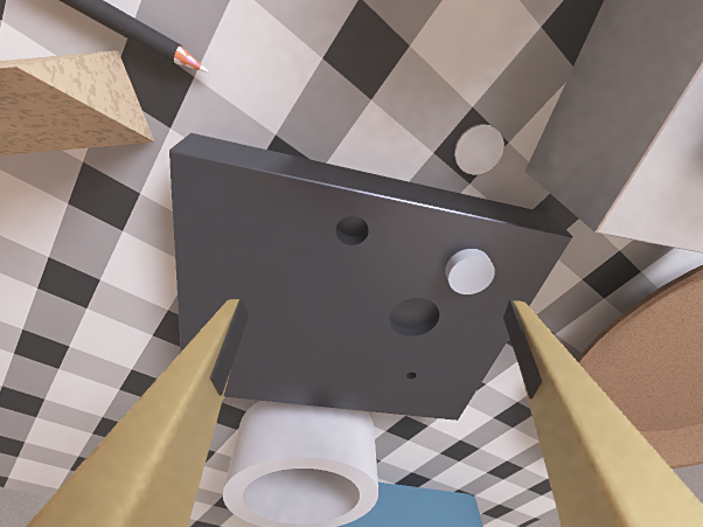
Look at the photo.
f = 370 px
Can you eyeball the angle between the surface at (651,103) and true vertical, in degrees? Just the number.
0
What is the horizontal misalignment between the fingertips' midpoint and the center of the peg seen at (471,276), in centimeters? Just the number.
5
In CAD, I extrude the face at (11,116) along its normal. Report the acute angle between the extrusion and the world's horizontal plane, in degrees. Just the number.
32
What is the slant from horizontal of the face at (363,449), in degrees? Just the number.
90
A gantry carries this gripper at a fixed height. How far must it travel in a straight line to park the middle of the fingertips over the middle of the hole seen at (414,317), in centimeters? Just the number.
6
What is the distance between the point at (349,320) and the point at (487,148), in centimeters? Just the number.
10
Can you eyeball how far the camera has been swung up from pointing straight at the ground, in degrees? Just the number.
33
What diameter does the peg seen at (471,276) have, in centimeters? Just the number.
2
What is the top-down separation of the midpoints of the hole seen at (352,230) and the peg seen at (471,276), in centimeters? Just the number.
6
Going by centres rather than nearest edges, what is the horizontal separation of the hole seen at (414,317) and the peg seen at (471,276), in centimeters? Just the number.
4
